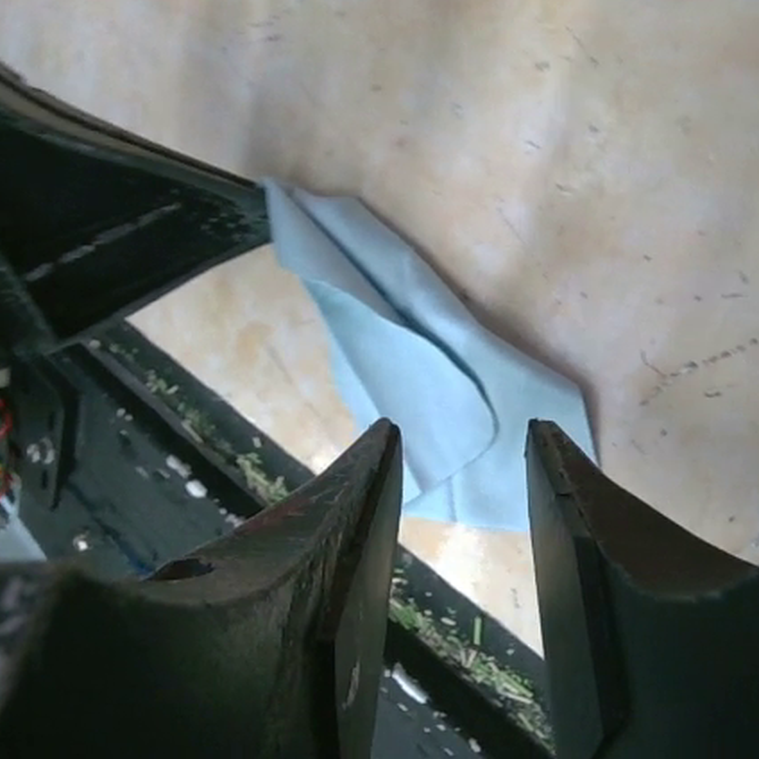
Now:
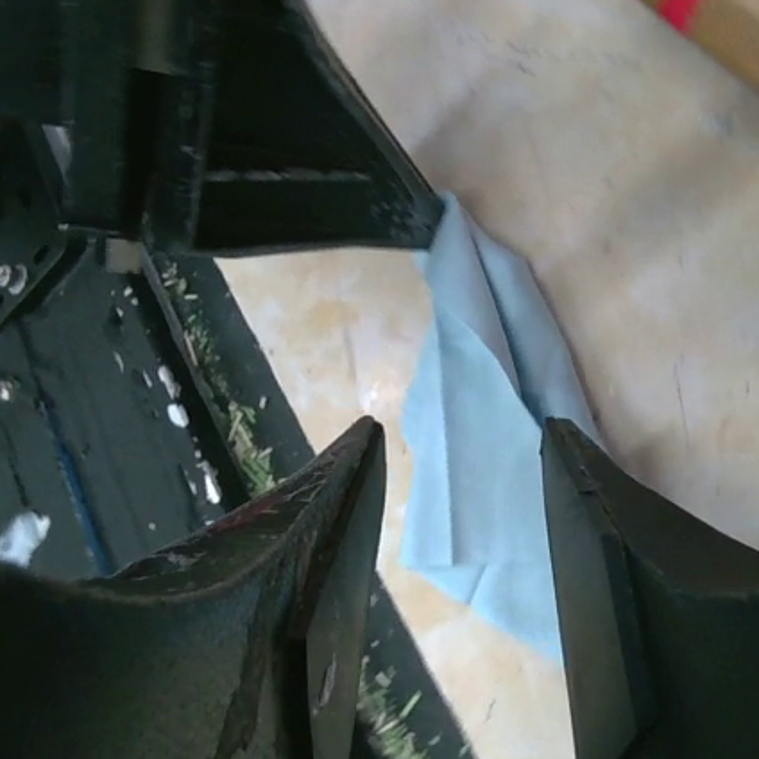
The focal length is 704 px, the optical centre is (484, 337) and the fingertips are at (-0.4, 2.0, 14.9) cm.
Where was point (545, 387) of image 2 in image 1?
[408, 296]
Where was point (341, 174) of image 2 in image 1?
[149, 216]
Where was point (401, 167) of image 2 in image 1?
[203, 181]
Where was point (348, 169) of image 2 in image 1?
[155, 208]
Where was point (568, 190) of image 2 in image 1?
[352, 115]
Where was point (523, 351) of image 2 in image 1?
[377, 275]
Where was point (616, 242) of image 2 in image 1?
[406, 133]
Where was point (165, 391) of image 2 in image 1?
[179, 475]
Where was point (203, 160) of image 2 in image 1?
[8, 268]
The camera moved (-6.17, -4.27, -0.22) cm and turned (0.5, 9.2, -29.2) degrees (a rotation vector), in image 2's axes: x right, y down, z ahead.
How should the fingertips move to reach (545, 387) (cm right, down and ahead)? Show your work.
Same point in image 1: (408, 296)
Lens distortion: small
Without the rotation = (408, 296) rotated by (-0.5, -9.2, 29.2) degrees = (325, 239)
Parallax in x = 325 - 545 = -220 px
Pixels from centre = 325 - 484 = -159 px
Depth = (focal length * move right - pixels from centre * move ahead) / parallax = (704 * (-6.17) - (-159) * (-0.22)) / (-220) = (-4343.68 - 34.98) / (-220) = -4378.66 / (-220) = 19.9 cm
Right of the camera = (x - centre x) * depth / focal length = (545 - 484) * 19.9 / 704 = 1.7 cm
Down from the camera = (y - centre y) * depth / focal length = (387 - 337) * 19.9 / 704 = 1.4 cm
From the fingertips = (right, down, depth) - fingertips = (1.7, 1.4, 19.9) - (-0.4, 2.0, 14.9) = (2.1, -0.6, 5.0) cm
If I closed now, would that point be between the fingertips? no
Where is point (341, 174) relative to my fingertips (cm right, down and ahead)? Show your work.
Same point in image 1: (149, 216)
Lens distortion: small
Without the rotation = (149, 216) rotated by (-0.5, -9.2, 29.2) degrees = (117, 22)
Parallax in x = 117 - 341 = -224 px
Pixels from centre = 117 - 484 = -367 px
Depth = (focal length * move right - pixels from centre * move ahead) / parallax = (704 * (-6.17) - (-367) * (-0.22)) / (-224) = (-4343.68 - 80.74) / (-224) = -4424.42 / (-224) = 19.8 cm
Right of the camera = (x - centre x) * depth / focal length = (341 - 484) * 19.8 / 704 = -4.0 cm
Down from the camera = (y - centre y) * depth / focal length = (174 - 337) * 19.8 / 704 = -4.6 cm
From the fingertips = (right, down, depth) - fingertips = (-4.0, -4.6, 19.8) - (-0.4, 2.0, 14.9) = (-3.6, -6.6, 4.9) cm
If I closed now, would that point be between the fingertips? no
